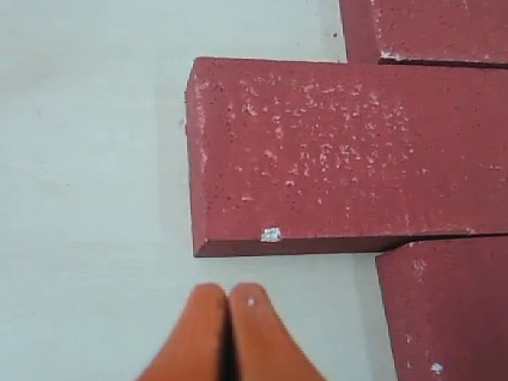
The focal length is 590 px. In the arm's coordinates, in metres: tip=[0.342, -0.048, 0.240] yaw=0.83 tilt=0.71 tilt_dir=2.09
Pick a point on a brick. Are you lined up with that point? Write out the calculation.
Brick: pixel (499, 319)
Going straight down, the gripper lands at: (115, 353)
Error right in the picture ≈ 0.221 m
Error up in the picture ≈ 0.021 m
Picture right, in the arm's axes = (cos(yaw), sin(yaw)) = (cos(0.83), sin(0.83)) = (0.675, 0.738)
Picture up, in the arm's axes = (-sin(yaw), cos(yaw)) = (-0.738, 0.675)
Move = error right × picture right + error up × picture up = 0.221 × (0.675, 0.738) + 0.021 × (-0.738, 0.675) = (0.134, 0.177) m
Target = tip + move = (0.342, -0.048) + (0.134, 0.177) = (0.476, 0.129) m
Length of the move = √(0.134² + 0.177²) = 0.222 m
Lined up (within 0.02 m)? 0.222 ≥ 0.02, so no
